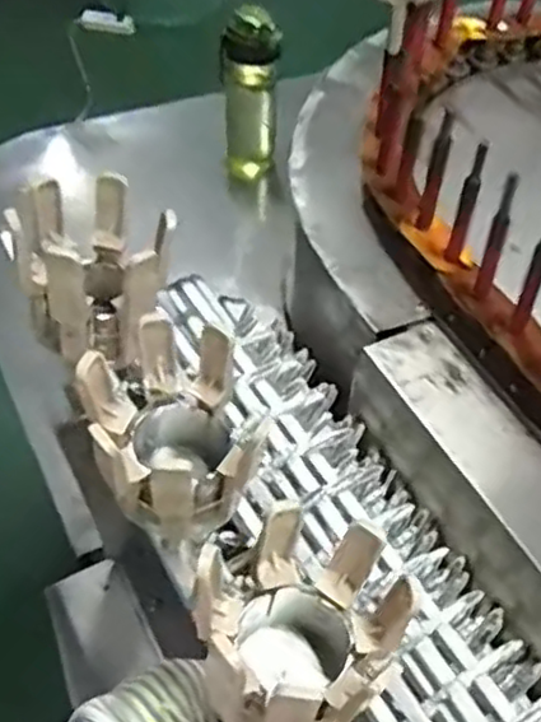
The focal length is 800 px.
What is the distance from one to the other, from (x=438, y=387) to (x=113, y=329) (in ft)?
1.02

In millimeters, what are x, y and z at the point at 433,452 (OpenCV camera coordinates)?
(145, 82, 697)

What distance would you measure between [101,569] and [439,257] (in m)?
0.45

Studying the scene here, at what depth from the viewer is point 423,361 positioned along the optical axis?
742 millimetres

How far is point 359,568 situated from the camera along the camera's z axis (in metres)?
0.40

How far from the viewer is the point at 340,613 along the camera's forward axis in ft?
1.32

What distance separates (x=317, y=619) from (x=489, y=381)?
0.40 m

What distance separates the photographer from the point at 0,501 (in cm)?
223.7

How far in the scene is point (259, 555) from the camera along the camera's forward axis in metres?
0.40

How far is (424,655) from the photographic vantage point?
0.54 m

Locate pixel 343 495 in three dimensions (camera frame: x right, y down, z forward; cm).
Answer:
(6.0, 11.2, 64.5)

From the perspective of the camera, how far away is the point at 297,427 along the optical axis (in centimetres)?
69.5

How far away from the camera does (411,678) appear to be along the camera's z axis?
0.54m

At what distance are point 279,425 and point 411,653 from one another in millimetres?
228

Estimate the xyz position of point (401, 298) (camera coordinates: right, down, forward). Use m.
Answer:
(0.128, -0.058, 0.783)

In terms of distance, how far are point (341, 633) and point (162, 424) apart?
0.17 metres

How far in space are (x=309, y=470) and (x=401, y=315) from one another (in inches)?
7.61

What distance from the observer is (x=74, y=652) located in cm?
74.3
